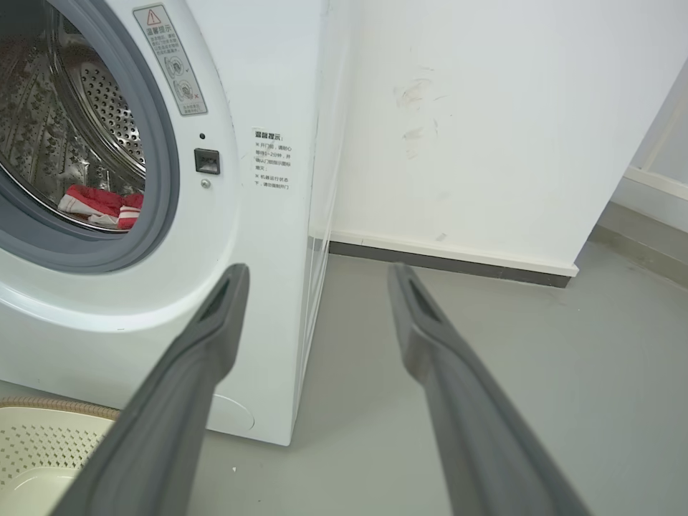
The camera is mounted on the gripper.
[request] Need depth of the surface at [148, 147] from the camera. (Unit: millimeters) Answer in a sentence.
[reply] Measured from the camera, the surface at [148, 147] is 299 millimeters away.
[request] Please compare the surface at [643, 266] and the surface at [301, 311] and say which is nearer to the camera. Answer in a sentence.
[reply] The surface at [643, 266] and the surface at [301, 311] differ in depth, and the closer of them is the surface at [301, 311].
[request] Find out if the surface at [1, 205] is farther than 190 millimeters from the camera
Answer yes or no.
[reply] Yes.
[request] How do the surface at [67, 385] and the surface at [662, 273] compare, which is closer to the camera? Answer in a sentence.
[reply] Comparing the surface at [67, 385] and the surface at [662, 273], the smaller distance from the camera belongs to the surface at [67, 385].
